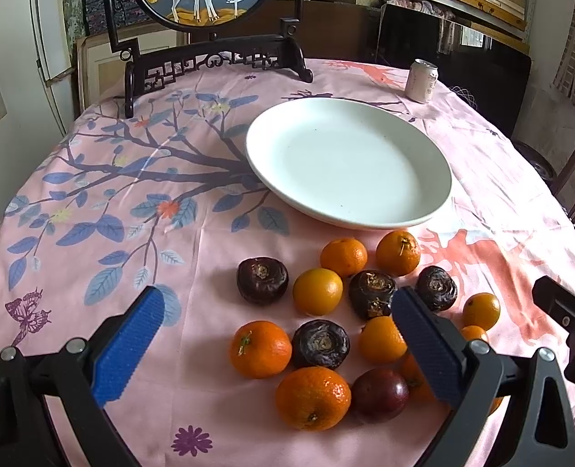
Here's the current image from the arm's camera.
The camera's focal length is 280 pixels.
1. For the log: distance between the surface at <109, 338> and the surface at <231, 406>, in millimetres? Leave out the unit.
123
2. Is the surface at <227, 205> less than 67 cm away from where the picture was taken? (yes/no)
Yes
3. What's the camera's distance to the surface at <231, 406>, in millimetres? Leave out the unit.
160
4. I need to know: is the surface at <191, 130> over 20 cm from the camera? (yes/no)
Yes
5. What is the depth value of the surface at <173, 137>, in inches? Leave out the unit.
14.3
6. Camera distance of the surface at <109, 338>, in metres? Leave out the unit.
0.071
